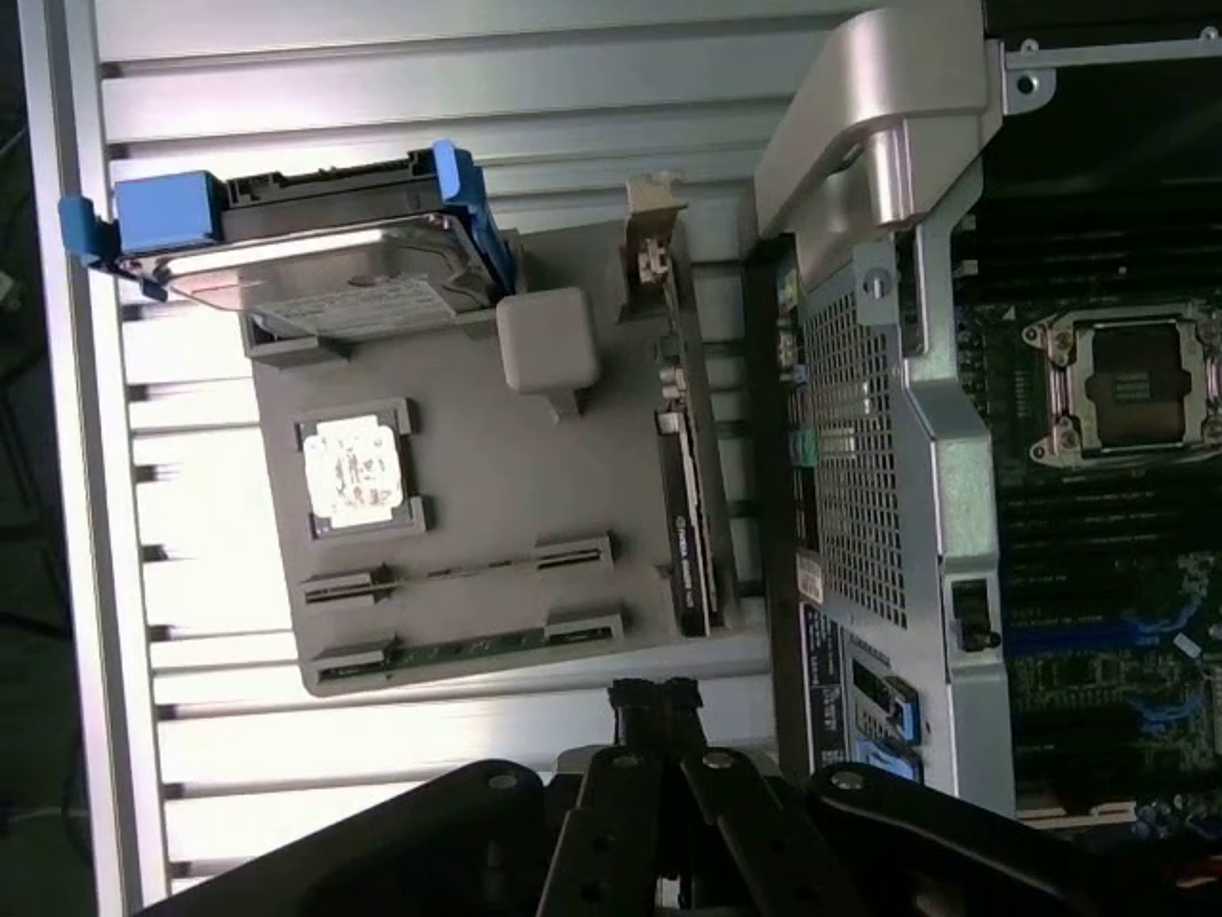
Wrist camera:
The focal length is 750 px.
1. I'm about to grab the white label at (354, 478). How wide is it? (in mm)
Around 43 mm
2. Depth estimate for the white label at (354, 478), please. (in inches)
Around 13.7 in
